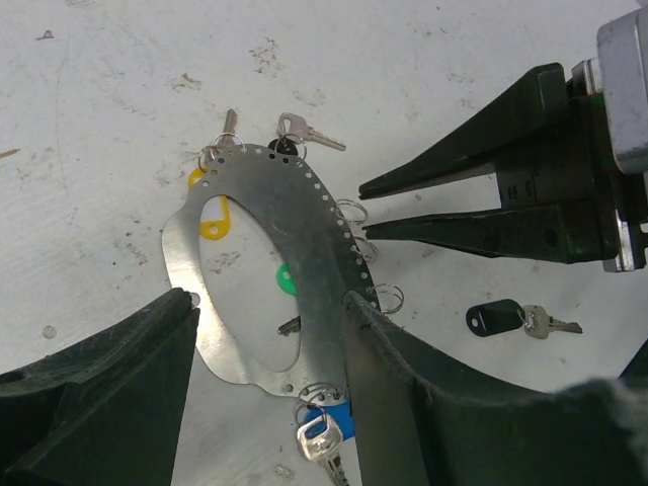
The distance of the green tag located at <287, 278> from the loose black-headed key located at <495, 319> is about 15.3 cm.
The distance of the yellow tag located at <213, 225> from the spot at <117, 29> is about 16.1 cm.
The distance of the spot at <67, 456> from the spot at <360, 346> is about 6.9 cm.
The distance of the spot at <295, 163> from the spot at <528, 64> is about 29.7 cm.
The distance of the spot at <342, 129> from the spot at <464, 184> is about 10.8 cm.
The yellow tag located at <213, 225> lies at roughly 26.7 cm from the camera.
